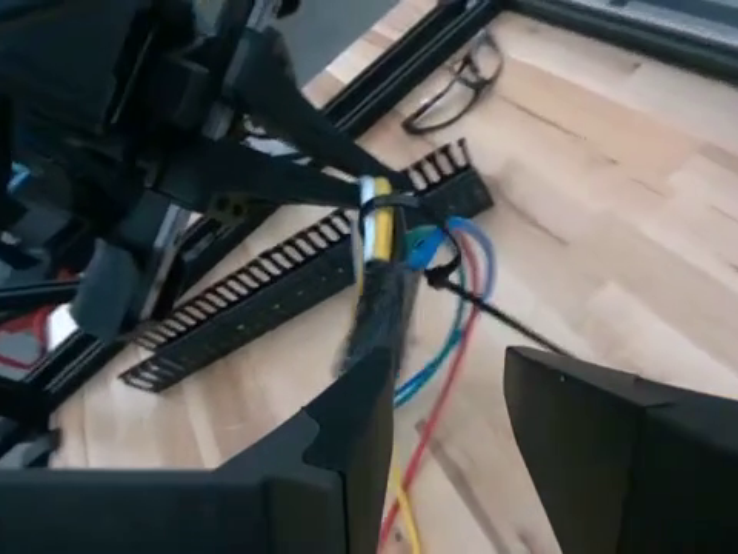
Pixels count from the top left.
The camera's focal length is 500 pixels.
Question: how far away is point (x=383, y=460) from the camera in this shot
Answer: From the lens, point (x=383, y=460) is about 0.084 m away.

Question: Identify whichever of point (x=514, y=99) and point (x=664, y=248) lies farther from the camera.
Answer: In terms of distance to the camera, between point (x=514, y=99) and point (x=664, y=248) the larger belongs to point (x=514, y=99).

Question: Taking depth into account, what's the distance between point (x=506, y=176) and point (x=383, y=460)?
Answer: Taking depth into account, point (x=506, y=176) and point (x=383, y=460) are 0.397 m apart.

